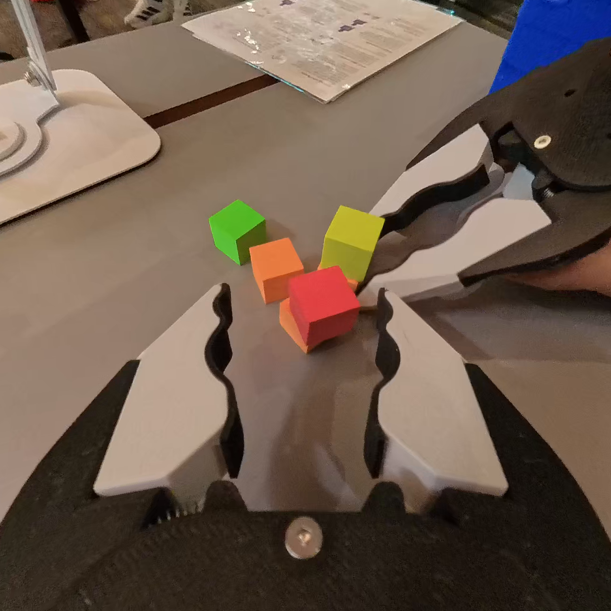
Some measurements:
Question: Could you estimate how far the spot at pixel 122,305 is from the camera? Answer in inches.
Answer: 7.6 inches

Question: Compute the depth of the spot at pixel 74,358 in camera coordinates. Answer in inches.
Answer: 6.9 inches

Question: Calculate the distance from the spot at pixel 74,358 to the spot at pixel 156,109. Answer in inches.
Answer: 9.5 inches

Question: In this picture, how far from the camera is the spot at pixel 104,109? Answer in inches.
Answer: 11.4 inches

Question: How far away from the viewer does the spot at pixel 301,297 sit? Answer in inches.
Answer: 5.8 inches

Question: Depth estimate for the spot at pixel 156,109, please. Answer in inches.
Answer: 11.8 inches

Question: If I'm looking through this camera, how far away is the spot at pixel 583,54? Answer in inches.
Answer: 5.5 inches

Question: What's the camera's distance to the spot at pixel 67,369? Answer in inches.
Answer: 6.8 inches

